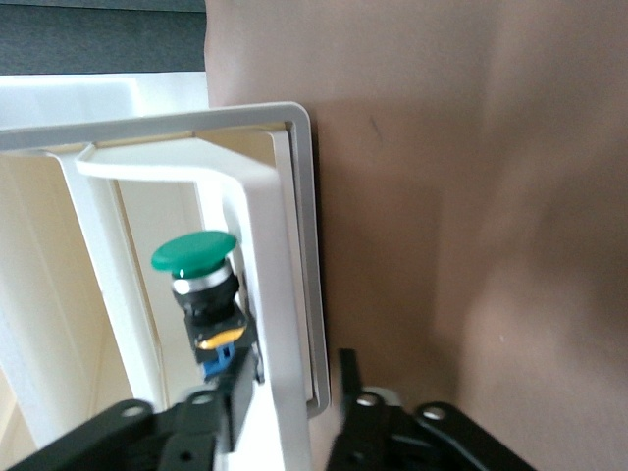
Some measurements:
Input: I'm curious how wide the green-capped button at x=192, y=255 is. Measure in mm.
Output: 37
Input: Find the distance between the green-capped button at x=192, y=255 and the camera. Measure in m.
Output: 0.166
